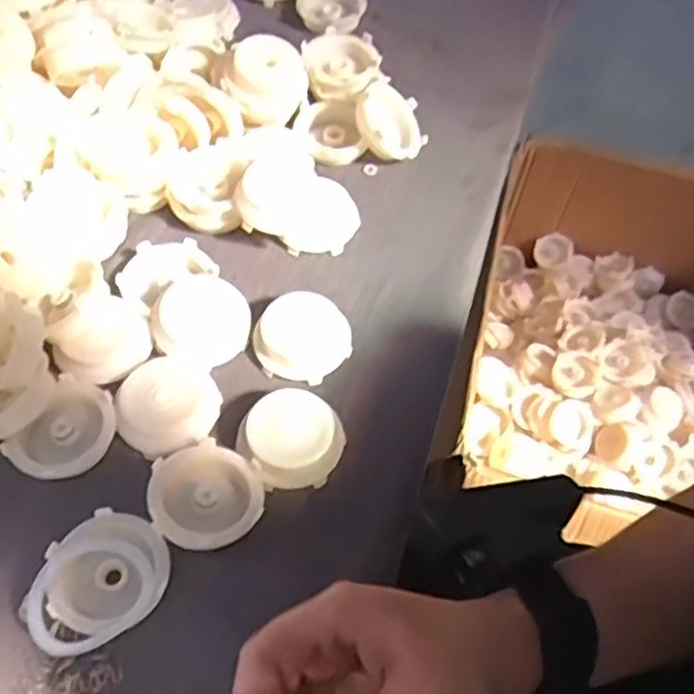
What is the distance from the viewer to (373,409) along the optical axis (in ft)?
1.337

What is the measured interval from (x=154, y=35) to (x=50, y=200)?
145 millimetres

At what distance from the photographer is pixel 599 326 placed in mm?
930

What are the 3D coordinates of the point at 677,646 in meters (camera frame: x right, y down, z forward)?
(0.141, 0.128, 0.311)

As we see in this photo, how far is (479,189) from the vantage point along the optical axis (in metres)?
0.496

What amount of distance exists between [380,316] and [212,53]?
0.233 meters

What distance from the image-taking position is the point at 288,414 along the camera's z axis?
378mm

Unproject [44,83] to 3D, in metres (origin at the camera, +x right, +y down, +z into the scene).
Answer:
(-0.183, -0.160, 0.442)

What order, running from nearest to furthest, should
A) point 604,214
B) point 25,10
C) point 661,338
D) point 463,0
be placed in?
point 25,10, point 463,0, point 661,338, point 604,214

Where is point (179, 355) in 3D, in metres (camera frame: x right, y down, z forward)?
(-0.092, 0.004, 0.400)

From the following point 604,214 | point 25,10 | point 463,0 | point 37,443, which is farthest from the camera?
point 604,214

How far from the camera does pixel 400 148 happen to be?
1.606ft

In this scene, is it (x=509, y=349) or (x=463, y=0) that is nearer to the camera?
(x=463, y=0)

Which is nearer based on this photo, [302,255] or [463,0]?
[302,255]

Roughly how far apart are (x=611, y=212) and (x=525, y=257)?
13.8 cm

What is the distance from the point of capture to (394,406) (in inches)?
16.16

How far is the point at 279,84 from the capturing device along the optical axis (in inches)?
18.63

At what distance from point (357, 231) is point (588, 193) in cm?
67.6

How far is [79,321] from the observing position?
393mm

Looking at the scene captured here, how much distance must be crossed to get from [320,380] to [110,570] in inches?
5.71

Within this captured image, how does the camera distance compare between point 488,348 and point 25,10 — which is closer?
point 25,10

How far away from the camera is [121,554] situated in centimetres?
34.1

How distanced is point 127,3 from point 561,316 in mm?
679
